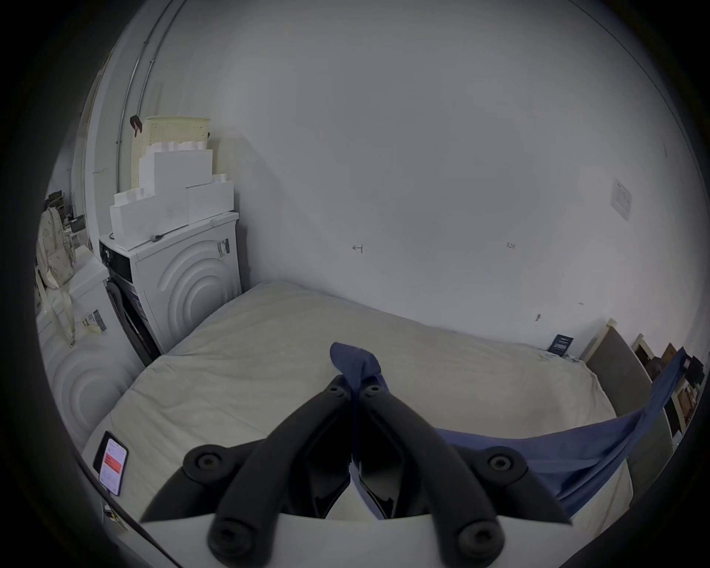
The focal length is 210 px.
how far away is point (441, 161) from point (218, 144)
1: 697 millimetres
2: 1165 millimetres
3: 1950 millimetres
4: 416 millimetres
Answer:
2
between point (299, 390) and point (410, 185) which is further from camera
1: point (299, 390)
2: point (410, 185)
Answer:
2
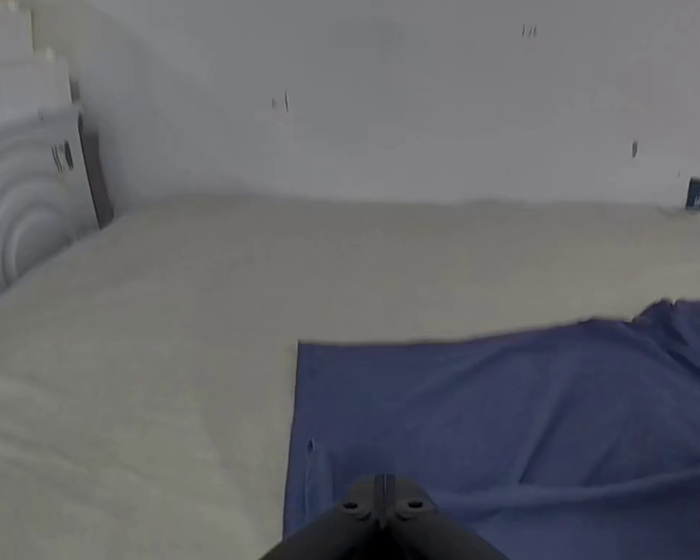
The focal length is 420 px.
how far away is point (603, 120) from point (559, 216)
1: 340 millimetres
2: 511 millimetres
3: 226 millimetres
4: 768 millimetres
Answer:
1
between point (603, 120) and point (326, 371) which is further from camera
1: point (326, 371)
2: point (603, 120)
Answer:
2
